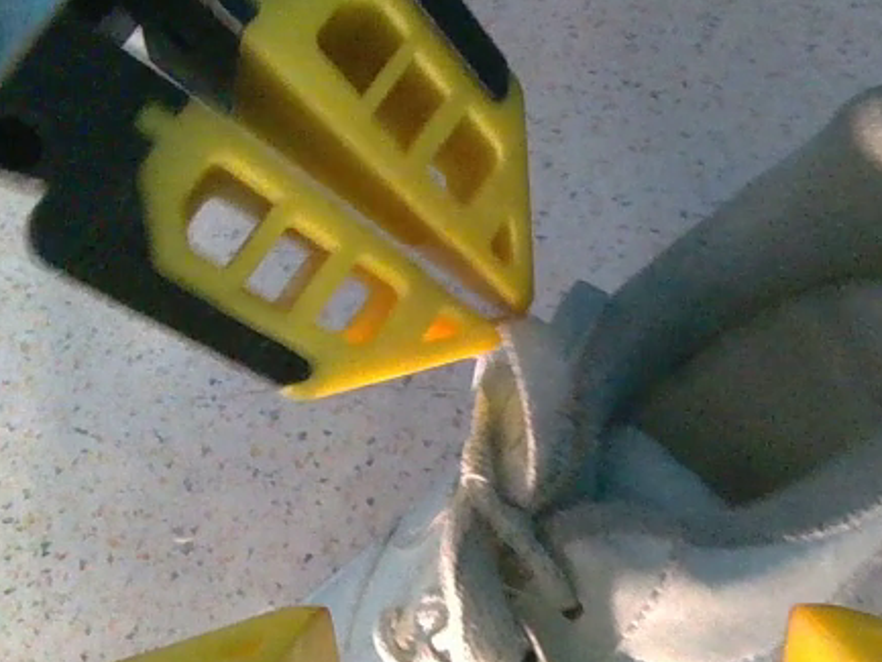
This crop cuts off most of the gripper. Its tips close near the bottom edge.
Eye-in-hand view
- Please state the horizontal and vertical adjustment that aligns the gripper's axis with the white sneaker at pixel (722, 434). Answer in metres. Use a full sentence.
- The sideways and vertical offset from the gripper's axis to the white sneaker at pixel (722, 434) is 0.047 metres to the right and 0.048 metres down.
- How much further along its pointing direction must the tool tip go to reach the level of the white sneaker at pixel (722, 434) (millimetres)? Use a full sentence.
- The approach depth from the fingertips to the white sneaker at pixel (722, 434) is about 123 millimetres.
